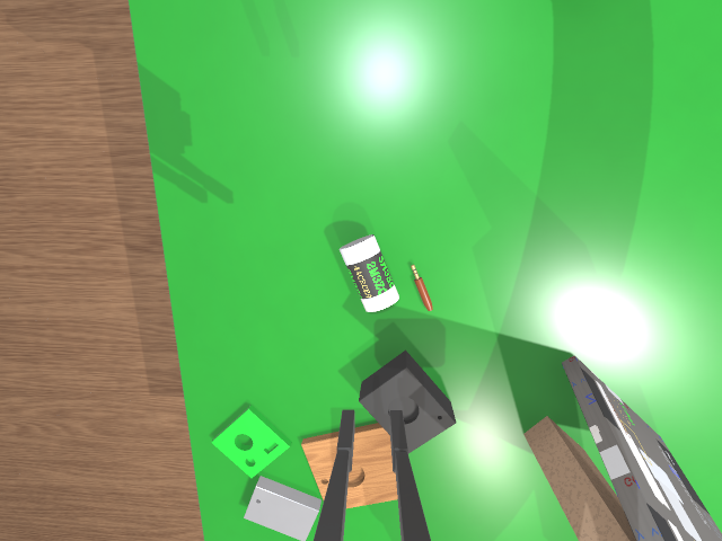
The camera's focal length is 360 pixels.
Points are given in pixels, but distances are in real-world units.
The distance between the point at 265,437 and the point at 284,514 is 9.3 cm.
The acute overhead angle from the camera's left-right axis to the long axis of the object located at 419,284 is 67°.
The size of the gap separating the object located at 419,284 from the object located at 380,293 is 1.9 cm.
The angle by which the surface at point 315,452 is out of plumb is 90°.
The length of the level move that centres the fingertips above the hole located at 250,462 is 24.0 cm.
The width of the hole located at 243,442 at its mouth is 2.1 cm.
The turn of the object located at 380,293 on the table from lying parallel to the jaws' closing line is 68°.
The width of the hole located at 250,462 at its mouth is 1.1 cm.
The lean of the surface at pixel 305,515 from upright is 90°.
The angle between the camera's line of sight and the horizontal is 75°.
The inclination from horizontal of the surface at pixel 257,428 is 1°.
